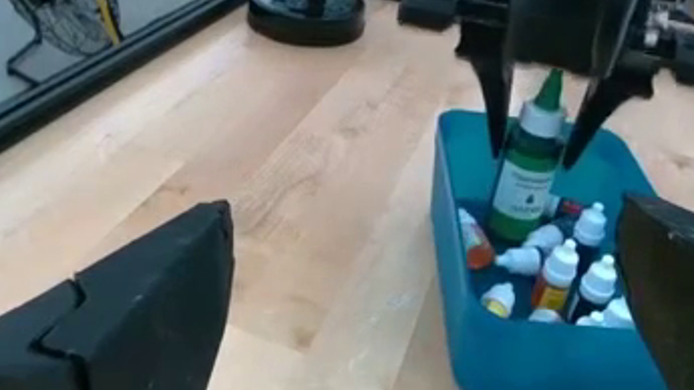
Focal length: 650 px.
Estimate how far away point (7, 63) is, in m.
2.022
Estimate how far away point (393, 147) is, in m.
0.518
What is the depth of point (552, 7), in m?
0.288
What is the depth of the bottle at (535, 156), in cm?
37.8
